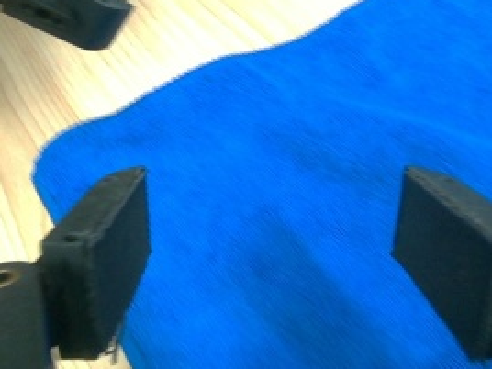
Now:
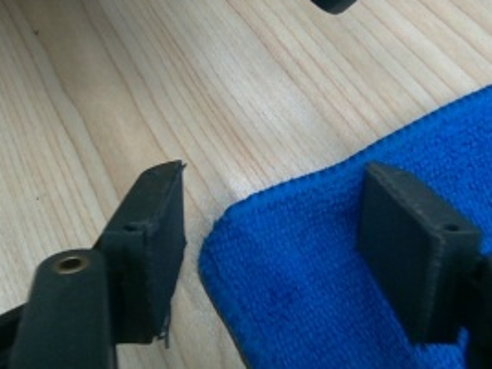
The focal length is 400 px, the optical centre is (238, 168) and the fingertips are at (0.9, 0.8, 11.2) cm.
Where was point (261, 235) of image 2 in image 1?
[71, 157]
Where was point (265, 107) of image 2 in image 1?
[89, 85]
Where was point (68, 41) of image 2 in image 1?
out of view
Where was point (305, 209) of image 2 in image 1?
[100, 138]
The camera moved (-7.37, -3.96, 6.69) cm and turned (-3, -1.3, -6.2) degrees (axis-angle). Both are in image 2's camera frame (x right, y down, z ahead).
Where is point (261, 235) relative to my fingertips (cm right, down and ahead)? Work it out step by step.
In image 1: (71, 157)
Lens distortion: small
Corrected for the turn = (71, 157) rotated by (3, 1.3, 6.2) degrees = (84, 119)
Disparity in x = 84 - 261 = -177 px
Pixels from centre = 84 - 238 = -154 px
Depth = (focal length · move right - pixels from centre · move ahead) / disparity = (400 · (-7.37) - (-154) · 6.69) / (-177) = (-2948 - (-1030.26)) / (-177) = -1917.74 / (-177) = 10.8 cm
Right of the camera = (x - centre x) · depth / focal length = (261 - 238) · 10.8 / 400 = 0.6 cm
Down from the camera = (y - centre y) · depth / focal length = (235 - 168) · 10.8 / 400 = 1.8 cm
From the fingertips = (right, down, depth) - fingertips = (0.6, 1.8, 10.8) - (0.9, 0.8, 11.2) = (-0.3, 1.0, -0.4) cm
Between the fingers? yes
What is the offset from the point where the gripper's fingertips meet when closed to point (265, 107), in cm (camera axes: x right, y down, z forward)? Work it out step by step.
In image 1: (89, 85)
Lens distortion: small
Corrected for the turn = (89, 85) rotated by (3, 1.3, 6.2) degrees = (108, 48)
Disparity in x = 108 - 265 = -157 px
Pixels from centre = 108 - 238 = -130 px
Depth = (focal length · move right - pixels from centre · move ahead) / disparity = (400 · (-7.37) - (-130) · 6.69) / (-157) = (-2948 - (-869.7)) / (-157) = -2078.3 / (-157) = 13.2 cm
Right of the camera = (x - centre x) · depth / focal length = (265 - 238) · 13.2 / 400 = 0.9 cm
Down from the camera = (y - centre y) · depth / focal length = (107 - 168) · 13.2 / 400 = -2.0 cm
From the fingertips = (right, down, depth) - fingertips = (0.9, -2.0, 13.2) - (0.9, 0.8, 11.2) = (0.0, -2.8, 2.0) cm
Between the fingers? no
